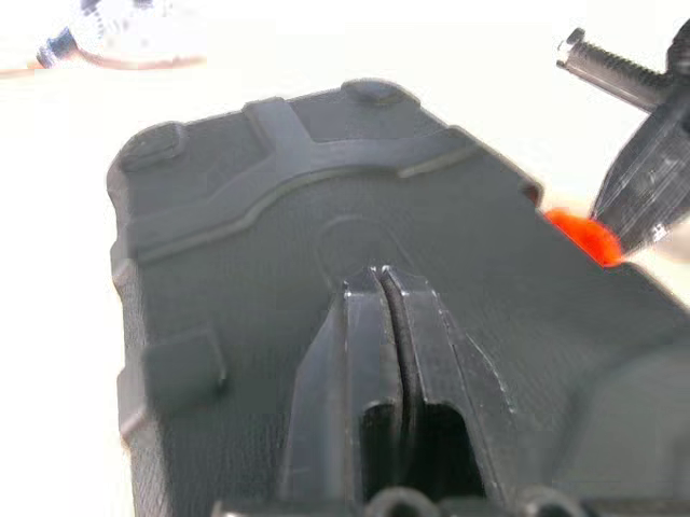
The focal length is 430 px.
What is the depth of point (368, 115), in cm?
17.9
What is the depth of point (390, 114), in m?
0.180
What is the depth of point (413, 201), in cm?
13.5
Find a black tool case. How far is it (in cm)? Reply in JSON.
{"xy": [362, 318], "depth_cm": 7.0}
